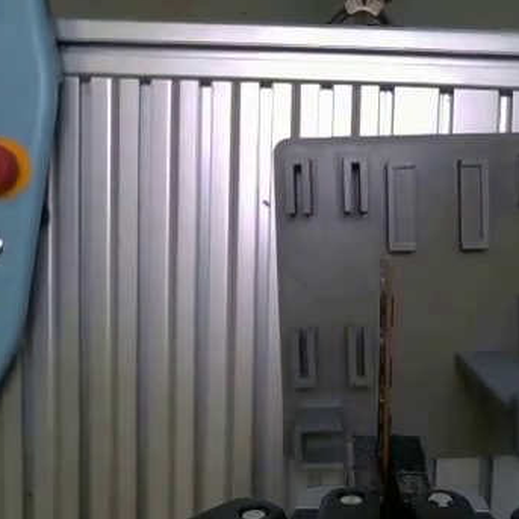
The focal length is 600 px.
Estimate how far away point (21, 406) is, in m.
0.41
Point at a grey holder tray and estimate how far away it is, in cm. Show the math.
Pixel: (477, 220)
Edges: (436, 137), (444, 456)
Apparent size = √((444 − 436)² + (456 − 137)²) = 319 px
Physical size ≈ 21.4 cm
Depth = focal length × physical size ÷ apparent size = 600 × 21.4 ÷ 319 = 40.3 cm
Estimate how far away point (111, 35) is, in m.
0.39
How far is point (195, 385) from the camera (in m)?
0.41
